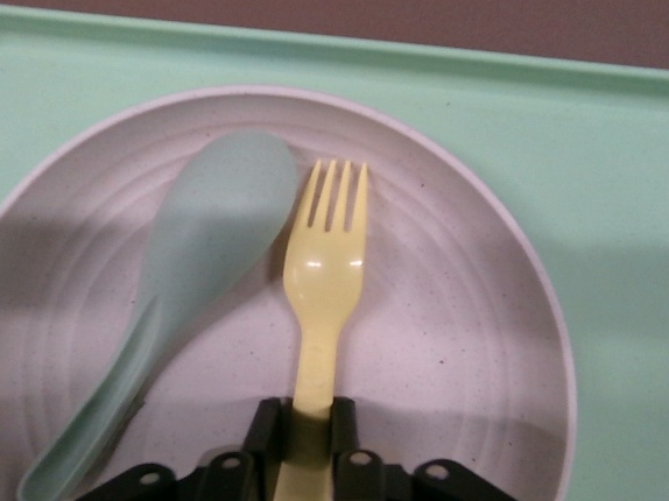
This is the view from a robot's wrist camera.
The camera depth at the grey-green spoon at x=183, y=294 is 13.7 centimeters.
In camera coordinates, the yellow fork at x=317, y=318 has a depth of 14.9 centimeters.
In camera coordinates, pixel x=258, y=112 has a depth of 13.9 centimeters.
distance from pixel x=606, y=286 to the grey-green spoon at x=183, y=294 is roughly 14.4 centimeters
